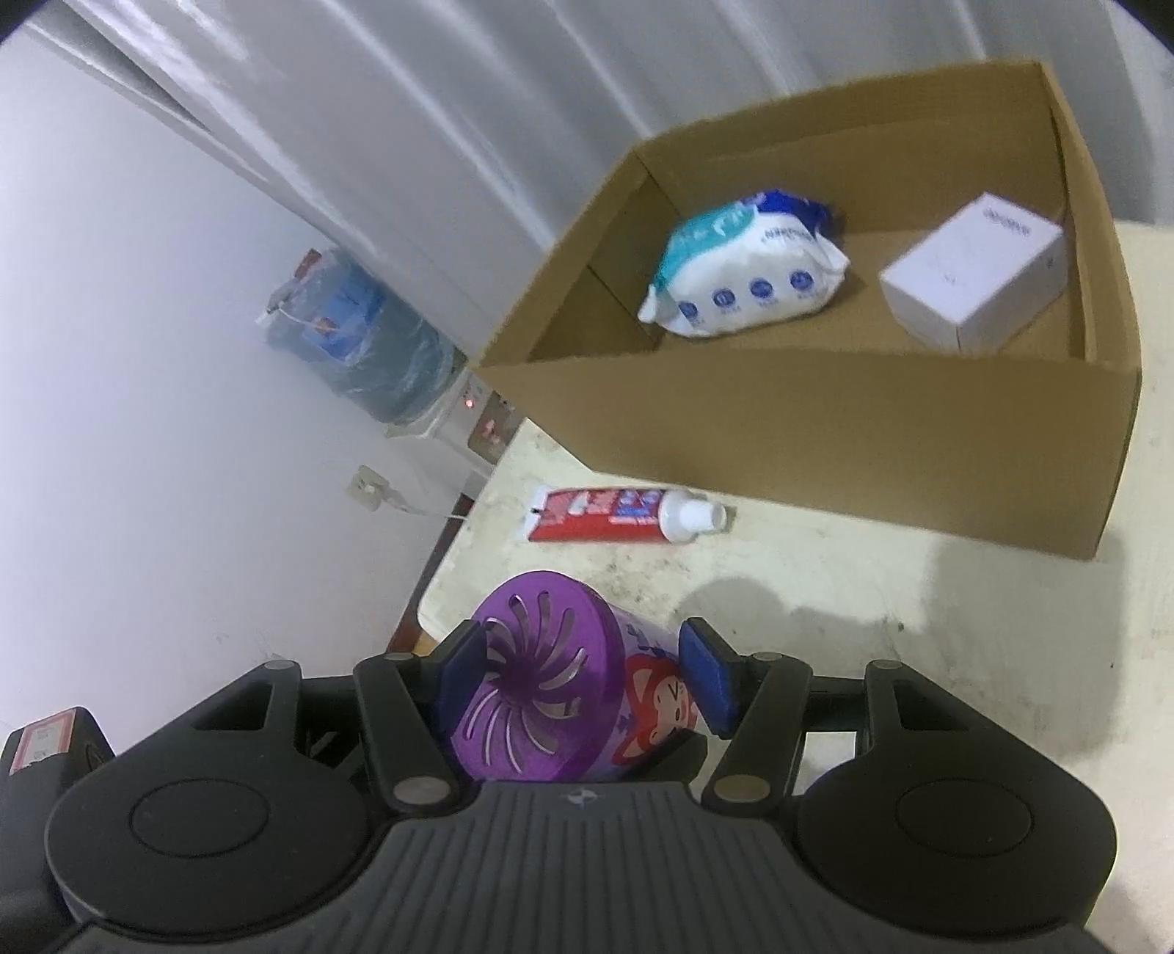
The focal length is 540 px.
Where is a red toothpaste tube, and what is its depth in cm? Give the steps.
Pixel: (624, 514)
Endpoints: (627, 486), (627, 543)
Size in the image = 543 - 486 = 57 px
Physical size ≈ 3.2 cm
Depth = focal length · physical size / size in the image = 540 · 3.2 / 57 = 30.3 cm
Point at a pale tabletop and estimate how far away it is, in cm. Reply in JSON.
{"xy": [808, 624], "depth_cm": 22.2}
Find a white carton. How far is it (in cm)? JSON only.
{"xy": [976, 279], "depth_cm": 19.5}
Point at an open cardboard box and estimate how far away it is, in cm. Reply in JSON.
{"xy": [844, 441], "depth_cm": 18.3}
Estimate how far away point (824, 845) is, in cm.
4.6
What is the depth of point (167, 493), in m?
0.892
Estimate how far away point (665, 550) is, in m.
0.295
